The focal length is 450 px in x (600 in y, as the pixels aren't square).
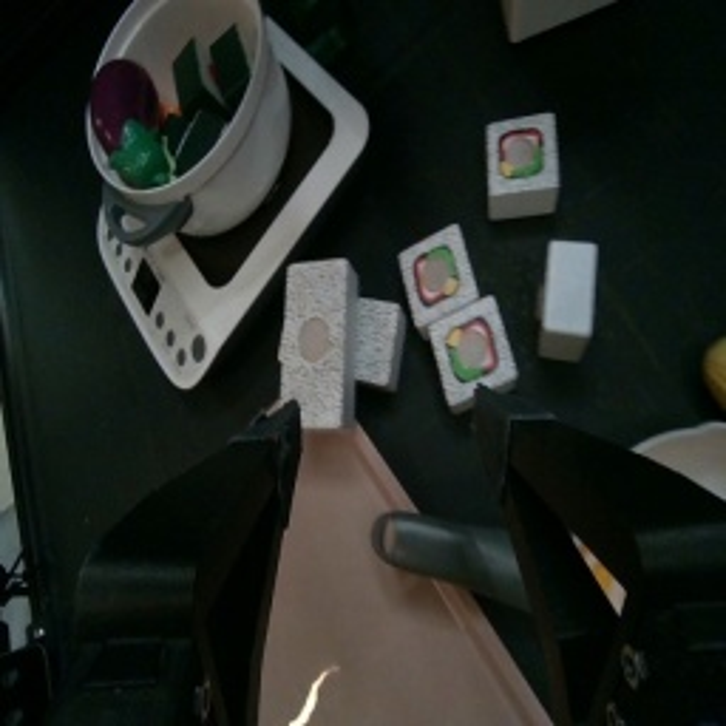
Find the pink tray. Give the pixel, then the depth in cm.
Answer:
[395, 639], 23.5 cm

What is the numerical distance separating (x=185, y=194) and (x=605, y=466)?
0.803 ft

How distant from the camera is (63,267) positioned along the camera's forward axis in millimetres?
377

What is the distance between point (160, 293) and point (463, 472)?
0.225m

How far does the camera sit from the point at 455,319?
9.72 inches

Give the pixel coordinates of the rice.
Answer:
(319, 347)

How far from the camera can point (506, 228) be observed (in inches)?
10.56

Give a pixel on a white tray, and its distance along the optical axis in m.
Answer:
(270, 216), 0.296 m

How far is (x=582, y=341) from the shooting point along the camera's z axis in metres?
0.220

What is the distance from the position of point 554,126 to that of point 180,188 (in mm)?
217

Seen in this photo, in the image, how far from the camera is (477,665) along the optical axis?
0.219 m

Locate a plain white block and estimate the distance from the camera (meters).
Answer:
[568, 296], 0.220 meters

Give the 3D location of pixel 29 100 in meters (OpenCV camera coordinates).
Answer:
(-0.345, -0.201, 0.454)

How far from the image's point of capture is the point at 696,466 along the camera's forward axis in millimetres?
201

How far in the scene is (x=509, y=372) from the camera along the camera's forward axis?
232mm

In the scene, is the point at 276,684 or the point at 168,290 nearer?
the point at 276,684

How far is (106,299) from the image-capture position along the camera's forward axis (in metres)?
0.353

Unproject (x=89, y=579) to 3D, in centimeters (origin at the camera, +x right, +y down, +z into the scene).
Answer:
(-4.4, 2.6, 7.0)

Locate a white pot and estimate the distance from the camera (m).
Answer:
(185, 103), 0.275 m

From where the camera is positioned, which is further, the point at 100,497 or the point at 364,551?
the point at 100,497

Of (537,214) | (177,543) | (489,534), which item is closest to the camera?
(177,543)

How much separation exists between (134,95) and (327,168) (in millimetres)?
120

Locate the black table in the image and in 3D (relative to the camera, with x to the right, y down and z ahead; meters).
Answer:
[611, 72], at (0.152, -0.134, 0.272)
